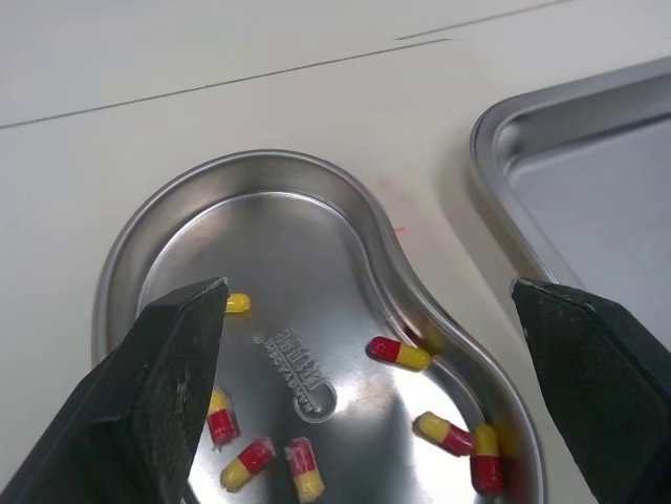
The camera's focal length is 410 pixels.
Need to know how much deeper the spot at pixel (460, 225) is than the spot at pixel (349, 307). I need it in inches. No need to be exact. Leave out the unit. 1
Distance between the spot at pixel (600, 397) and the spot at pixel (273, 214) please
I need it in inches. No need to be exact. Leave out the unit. 6
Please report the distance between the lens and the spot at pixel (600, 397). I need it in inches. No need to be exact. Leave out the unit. 3
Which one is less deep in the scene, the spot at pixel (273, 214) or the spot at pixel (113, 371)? spot at pixel (113, 371)
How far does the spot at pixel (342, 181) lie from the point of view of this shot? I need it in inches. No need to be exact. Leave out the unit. 7
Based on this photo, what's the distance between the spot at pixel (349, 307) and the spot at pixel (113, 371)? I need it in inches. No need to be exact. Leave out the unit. 4
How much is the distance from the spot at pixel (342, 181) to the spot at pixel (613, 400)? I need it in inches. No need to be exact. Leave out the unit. 5
